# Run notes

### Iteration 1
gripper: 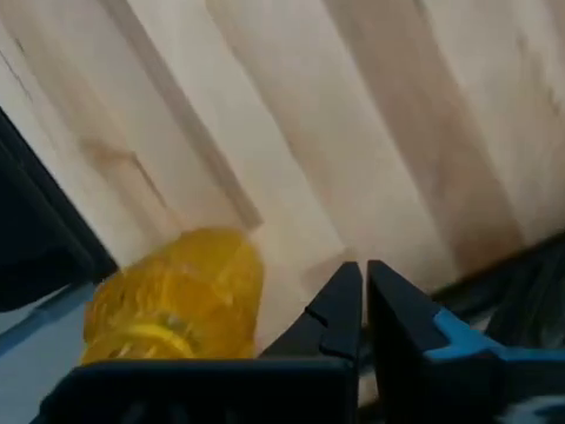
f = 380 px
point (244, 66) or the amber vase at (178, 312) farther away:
point (244, 66)

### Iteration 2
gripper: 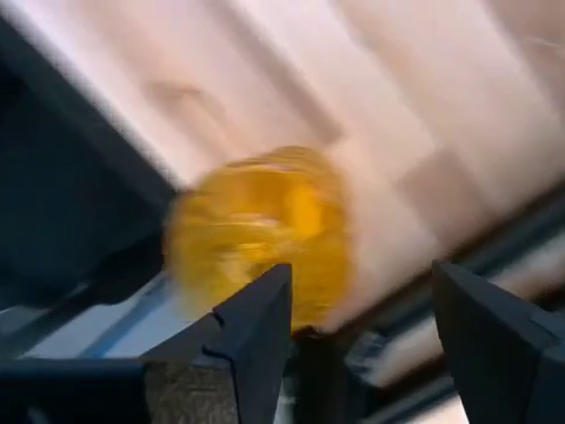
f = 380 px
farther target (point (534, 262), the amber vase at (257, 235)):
point (534, 262)
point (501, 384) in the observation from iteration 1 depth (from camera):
0.03 m
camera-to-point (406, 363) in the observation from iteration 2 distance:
0.23 m
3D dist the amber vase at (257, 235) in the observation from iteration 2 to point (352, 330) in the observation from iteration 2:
0.12 m
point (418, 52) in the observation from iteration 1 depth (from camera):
0.19 m
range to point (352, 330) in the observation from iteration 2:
0.23 m
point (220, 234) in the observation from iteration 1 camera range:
0.23 m
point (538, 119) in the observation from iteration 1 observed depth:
0.19 m
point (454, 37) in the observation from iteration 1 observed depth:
0.19 m
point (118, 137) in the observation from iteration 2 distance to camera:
0.23 m
